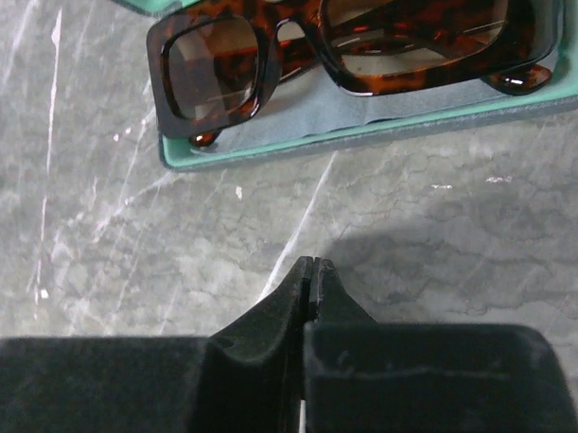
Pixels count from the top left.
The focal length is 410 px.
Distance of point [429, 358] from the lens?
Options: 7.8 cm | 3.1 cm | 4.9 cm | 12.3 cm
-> 3.1 cm
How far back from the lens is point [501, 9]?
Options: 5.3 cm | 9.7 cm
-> 9.7 cm
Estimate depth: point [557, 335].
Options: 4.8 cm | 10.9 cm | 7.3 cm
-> 10.9 cm
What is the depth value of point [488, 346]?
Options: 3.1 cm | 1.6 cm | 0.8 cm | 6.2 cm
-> 3.1 cm
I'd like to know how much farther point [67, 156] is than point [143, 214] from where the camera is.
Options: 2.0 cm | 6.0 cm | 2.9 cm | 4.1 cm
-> 4.1 cm
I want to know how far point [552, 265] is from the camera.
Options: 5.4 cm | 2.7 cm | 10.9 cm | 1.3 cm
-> 10.9 cm
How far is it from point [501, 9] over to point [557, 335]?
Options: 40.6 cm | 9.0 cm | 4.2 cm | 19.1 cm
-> 9.0 cm
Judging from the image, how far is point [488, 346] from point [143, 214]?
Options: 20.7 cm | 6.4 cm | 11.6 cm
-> 20.7 cm
